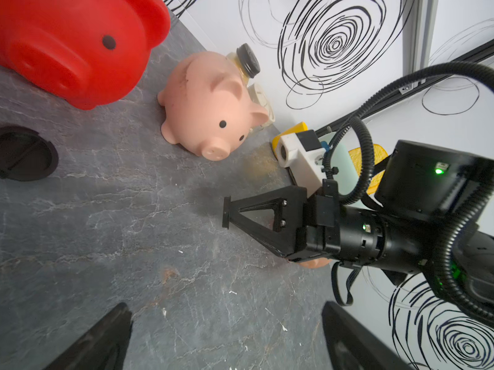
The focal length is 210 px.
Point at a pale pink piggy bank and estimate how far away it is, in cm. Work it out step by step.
Location: (212, 112)
Edge pixels: (172, 72), (239, 145)
Apparent size = sqrt((239 - 172)^2 + (145 - 72)^2) = 99 px
Real size ≈ 10.7 cm
Depth = focal length * real size / apparent size = 210 * 10.7 / 99 = 22.7 cm
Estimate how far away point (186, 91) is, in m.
0.214
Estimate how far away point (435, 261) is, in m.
0.186
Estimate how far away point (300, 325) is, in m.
0.370
